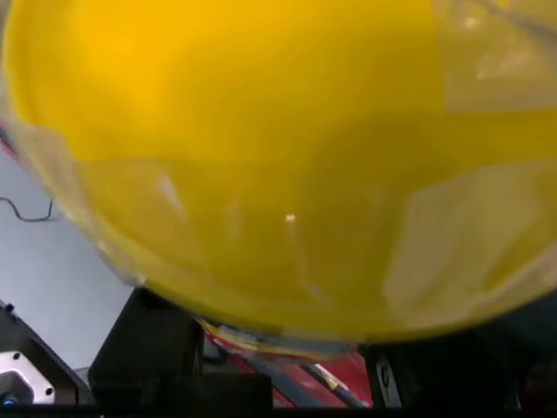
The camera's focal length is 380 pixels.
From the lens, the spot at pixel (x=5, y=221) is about 4.4 feet away.
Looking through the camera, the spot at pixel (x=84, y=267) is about 4.1 feet away.
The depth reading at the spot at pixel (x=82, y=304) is 3.9 feet.
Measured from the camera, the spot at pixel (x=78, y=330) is 3.8 feet away.
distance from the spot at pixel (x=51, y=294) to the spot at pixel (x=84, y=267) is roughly 0.4 feet
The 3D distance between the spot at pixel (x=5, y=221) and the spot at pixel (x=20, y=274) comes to 0.8 feet.
